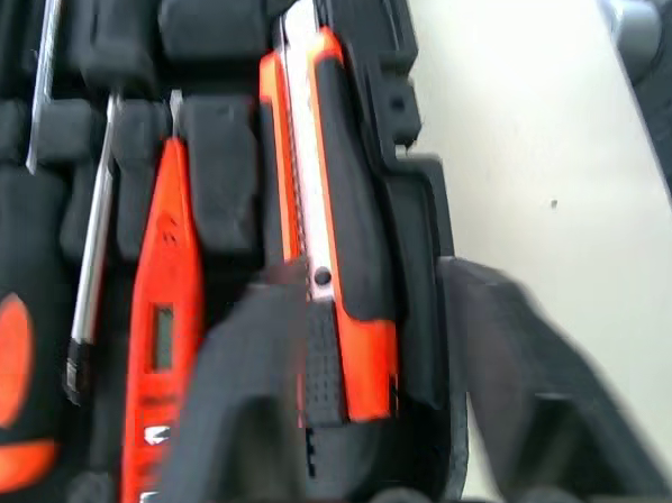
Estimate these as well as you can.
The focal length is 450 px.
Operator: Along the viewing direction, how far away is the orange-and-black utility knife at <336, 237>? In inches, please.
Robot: about 4.7 inches
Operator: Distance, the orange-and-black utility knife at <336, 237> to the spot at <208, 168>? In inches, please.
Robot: about 1.7 inches
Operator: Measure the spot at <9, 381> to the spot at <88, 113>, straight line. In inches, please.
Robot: about 3.1 inches
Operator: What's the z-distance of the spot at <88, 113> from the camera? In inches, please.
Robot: about 5.4 inches
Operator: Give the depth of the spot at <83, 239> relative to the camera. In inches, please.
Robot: about 5.0 inches
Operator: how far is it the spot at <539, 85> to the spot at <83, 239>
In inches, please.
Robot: about 6.8 inches
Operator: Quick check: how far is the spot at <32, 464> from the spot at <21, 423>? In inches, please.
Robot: about 0.4 inches
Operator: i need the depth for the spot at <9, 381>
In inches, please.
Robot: about 4.3 inches
